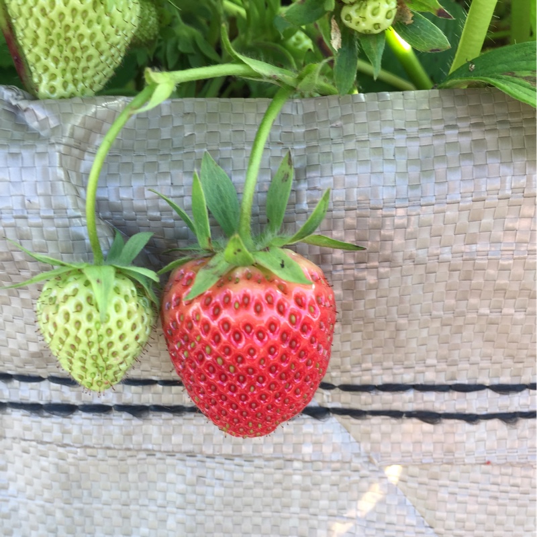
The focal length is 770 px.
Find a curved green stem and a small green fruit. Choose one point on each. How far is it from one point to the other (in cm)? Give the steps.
Curved green stem: at (99, 166), depth ~ 15.6 cm
Small green fruit: at (87, 328), depth ~ 16.1 cm
Gap across the image ~ 3.3 cm
Depth gap = 16.1 - 15.6 = 0.5 cm
Distance = sqrt(gap across the image**2 + depth gap**2) = sqrt(3.3**2 + 0.5**2) = 3.3 cm
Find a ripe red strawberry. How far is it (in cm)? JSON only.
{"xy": [248, 303], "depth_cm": 16.2}
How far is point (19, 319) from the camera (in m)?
0.196
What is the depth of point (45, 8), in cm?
16.7
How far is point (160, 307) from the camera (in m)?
0.175
